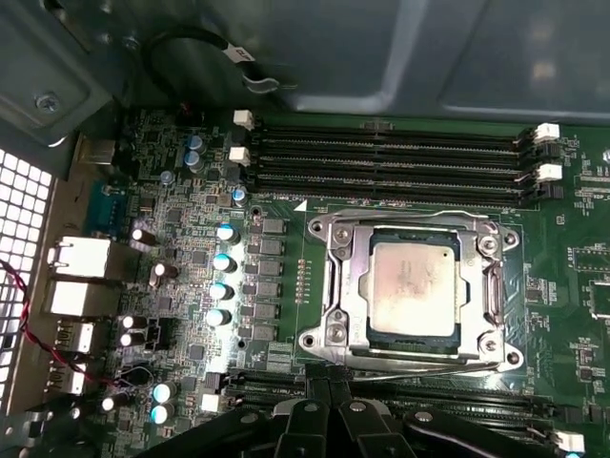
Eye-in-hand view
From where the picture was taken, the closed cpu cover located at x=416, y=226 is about 0.183 m away.
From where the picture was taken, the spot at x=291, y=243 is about 0.190 m away.
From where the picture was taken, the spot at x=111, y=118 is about 0.198 m away.
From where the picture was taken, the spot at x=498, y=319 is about 0.171 m away.
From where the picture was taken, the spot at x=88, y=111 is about 0.156 m away.
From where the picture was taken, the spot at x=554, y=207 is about 0.186 m away.
